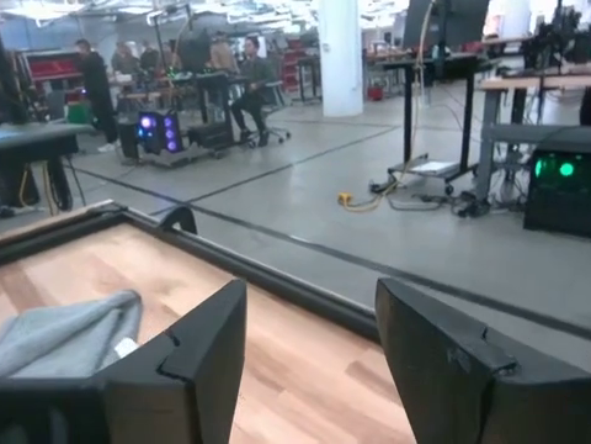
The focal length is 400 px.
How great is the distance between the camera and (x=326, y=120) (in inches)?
233.26

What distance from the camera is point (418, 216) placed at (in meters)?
2.859

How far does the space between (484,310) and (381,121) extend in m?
4.160

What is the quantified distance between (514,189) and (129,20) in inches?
182.96

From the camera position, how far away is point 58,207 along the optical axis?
1447 millimetres

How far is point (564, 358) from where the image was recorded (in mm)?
1515

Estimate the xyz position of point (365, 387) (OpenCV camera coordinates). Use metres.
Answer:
(0.058, 0.139, 0.337)

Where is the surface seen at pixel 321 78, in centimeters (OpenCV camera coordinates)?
(34.6, -191.2, 535.5)

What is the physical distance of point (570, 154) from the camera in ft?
7.633

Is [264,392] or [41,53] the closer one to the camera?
[264,392]

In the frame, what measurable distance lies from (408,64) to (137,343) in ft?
9.820

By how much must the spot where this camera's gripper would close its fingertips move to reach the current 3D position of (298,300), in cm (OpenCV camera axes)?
(-0.1, 6.9, 34.1)

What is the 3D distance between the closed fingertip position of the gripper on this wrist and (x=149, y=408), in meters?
0.068

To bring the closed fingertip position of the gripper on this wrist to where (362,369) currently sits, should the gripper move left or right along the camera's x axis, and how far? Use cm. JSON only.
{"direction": "right", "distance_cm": 5.5}

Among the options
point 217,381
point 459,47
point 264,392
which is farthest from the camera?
point 459,47

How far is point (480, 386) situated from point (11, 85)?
1.601 meters

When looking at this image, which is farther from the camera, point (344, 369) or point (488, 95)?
point (488, 95)

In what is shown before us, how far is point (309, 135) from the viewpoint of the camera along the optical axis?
538.6cm

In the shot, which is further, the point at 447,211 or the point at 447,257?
the point at 447,211

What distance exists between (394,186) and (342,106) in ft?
7.872

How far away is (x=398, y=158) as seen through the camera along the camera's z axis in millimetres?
4135

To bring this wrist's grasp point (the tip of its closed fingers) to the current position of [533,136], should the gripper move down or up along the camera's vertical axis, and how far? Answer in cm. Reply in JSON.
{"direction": "up", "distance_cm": 54.9}

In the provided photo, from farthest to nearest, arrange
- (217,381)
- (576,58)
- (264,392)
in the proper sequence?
(576,58)
(264,392)
(217,381)

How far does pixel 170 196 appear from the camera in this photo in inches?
144.54

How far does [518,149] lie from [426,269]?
132.8 cm

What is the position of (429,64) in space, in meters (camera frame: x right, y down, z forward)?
(0.941, -1.111, 2.876)

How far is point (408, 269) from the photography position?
2196mm
